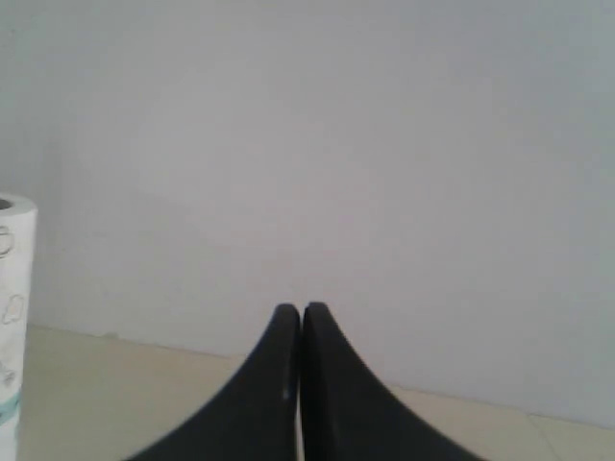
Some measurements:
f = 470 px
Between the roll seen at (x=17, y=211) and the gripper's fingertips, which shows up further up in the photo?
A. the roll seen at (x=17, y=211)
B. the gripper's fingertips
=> A.
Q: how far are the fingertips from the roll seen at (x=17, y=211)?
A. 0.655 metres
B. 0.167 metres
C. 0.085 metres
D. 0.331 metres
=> D.
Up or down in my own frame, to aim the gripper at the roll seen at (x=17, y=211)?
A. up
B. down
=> B.
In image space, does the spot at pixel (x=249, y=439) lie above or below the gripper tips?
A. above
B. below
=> B.
